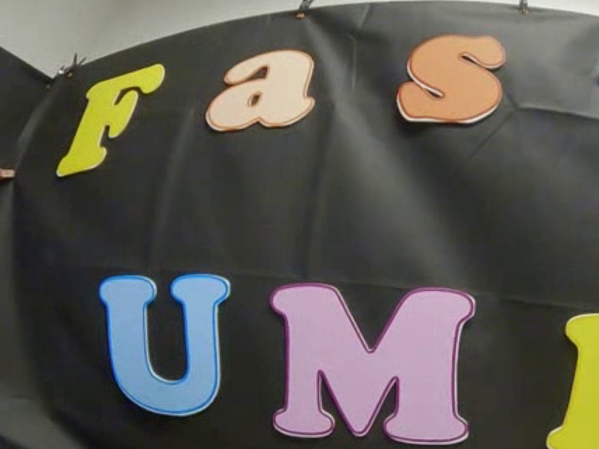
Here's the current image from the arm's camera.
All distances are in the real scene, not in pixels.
| measured distance pixel (329, 416) to pixel (339, 276) | 10 inches |
| distance from camera to pixel (329, 416) | 26 inches |
| lens-to-pixel (414, 439) distance | 24 inches |
| pixel (339, 276) distance from viewpoint | 28 inches |
| camera-to-pixel (503, 63) distance | 28 inches |
